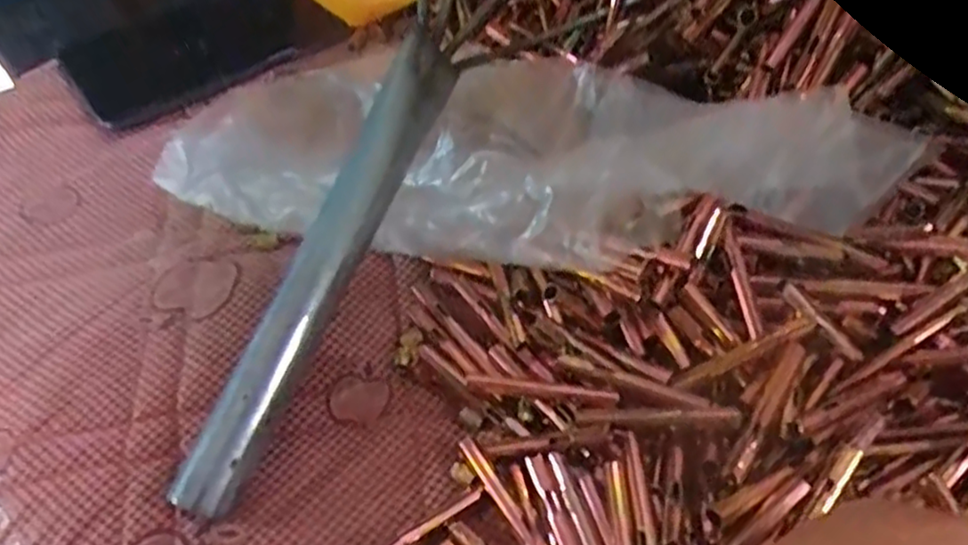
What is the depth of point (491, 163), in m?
0.30
